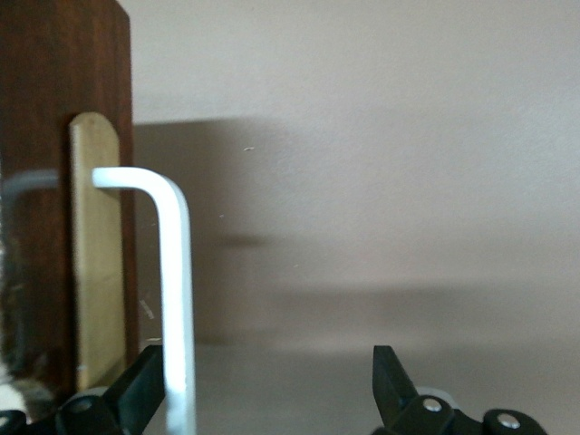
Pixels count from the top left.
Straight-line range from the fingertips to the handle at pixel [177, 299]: 2.3 inches.
